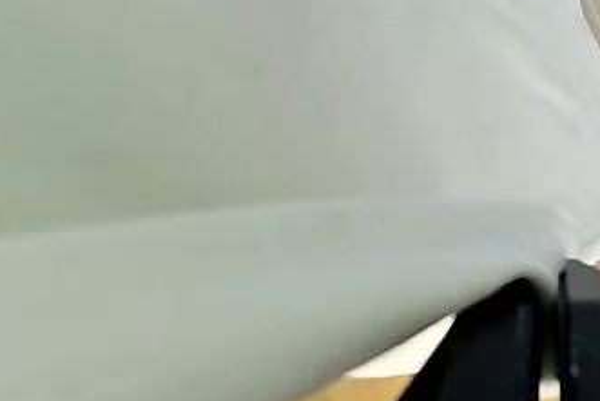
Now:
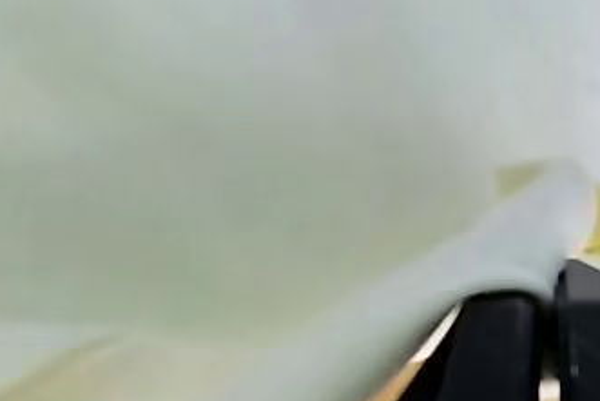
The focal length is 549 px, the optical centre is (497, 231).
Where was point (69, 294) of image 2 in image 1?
out of view
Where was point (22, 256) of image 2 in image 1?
out of view
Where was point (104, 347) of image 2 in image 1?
out of view
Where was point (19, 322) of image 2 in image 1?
out of view
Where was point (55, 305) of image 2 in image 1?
out of view
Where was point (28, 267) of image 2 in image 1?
out of view
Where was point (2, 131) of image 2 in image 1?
out of view
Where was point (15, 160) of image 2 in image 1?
out of view
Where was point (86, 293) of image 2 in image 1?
out of view
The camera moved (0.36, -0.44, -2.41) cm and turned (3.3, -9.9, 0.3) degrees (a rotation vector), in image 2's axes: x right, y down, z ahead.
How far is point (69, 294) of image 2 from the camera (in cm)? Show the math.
In image 1: out of view, so can't triangulate
Depth ≈ 15.5 cm
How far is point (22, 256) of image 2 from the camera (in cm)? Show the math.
In image 1: out of view, so can't triangulate
Depth ≈ 15.4 cm
